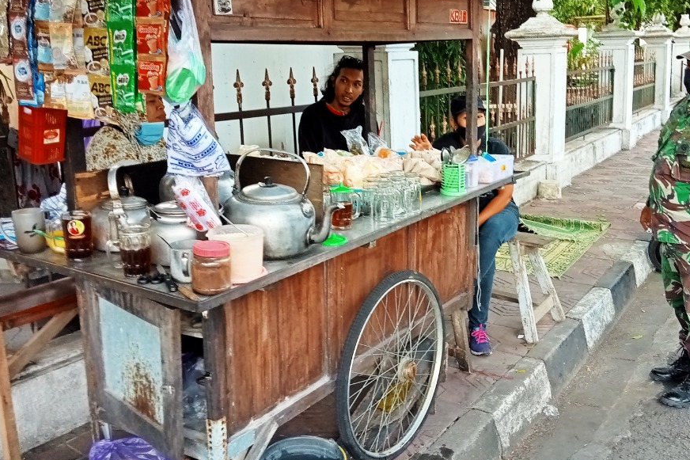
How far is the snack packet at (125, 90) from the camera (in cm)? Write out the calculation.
Opposite edges: (125, 63), (129, 112)
Real size ≈ 17.4 cm
Size in pixels = √((129 - 125)² + (112 - 63)²) = 49 px
Focal length ≈ 710 px
Depth = focal length × real size / size in pixels = 710 × 17.4 / 49 = 252.1 cm
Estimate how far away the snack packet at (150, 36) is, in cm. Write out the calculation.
Opposite edges: (152, 17), (152, 55)
Real size ≈ 12.5 cm
Size in pixels = 55 - 17 = 38 px
Depth = focal length × real size / size in pixels = 710 × 12.5 / 38 = 233.6 cm
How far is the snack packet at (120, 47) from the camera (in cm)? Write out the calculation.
Opposite edges: (121, 20), (123, 65)
Real size ≈ 15.5 cm
Size in pixels = √((123 - 121)² + (65 - 20)²) = 45 px
Depth = focal length × real size / size in pixels = 710 × 15.5 / 45 = 244.6 cm
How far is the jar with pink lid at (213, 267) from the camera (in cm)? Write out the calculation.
Opposite edges: (211, 239), (211, 295)
Real size ≈ 17.2 cm
Size in pixels = 295 - 239 = 56 px
Depth = focal length × real size / size in pixels = 710 × 17.2 / 56 = 218.1 cm
